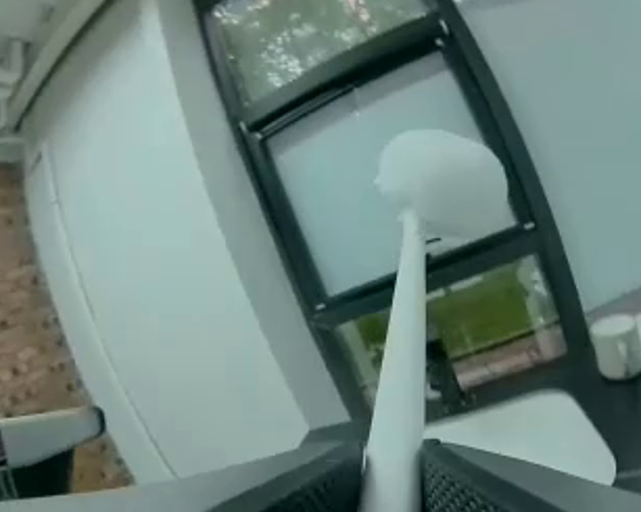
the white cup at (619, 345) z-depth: 42 centimeters
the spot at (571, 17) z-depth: 98 centimeters
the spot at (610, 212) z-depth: 99 centimeters
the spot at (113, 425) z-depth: 182 centimeters
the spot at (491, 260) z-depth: 112 centimeters
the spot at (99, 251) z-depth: 158 centimeters
